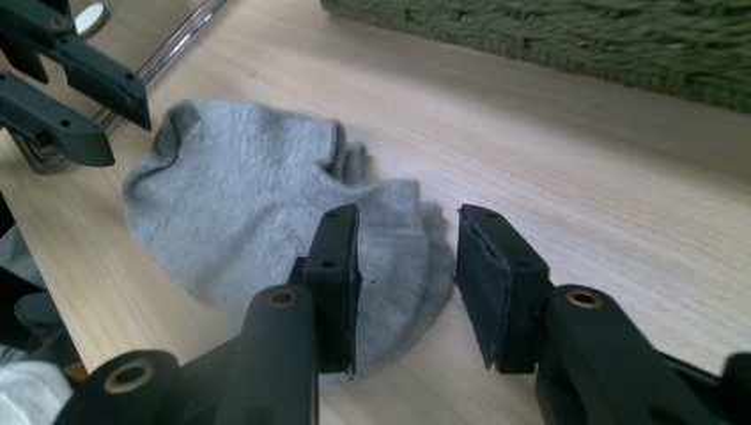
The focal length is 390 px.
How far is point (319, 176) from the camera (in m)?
0.13
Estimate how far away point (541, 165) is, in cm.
12.6
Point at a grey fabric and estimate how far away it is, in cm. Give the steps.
Pixel: (252, 167)
Edge pixels: (229, 310), (355, 143)
Size in pixels = √((355 - 229)² + (310 - 143)²) = 209 px
Real size ≈ 7.6 cm
Distance from the camera = focal length × real size / size in pixels = 390 × 7.6 / 209 = 14.2 cm
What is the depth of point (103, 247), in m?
0.19
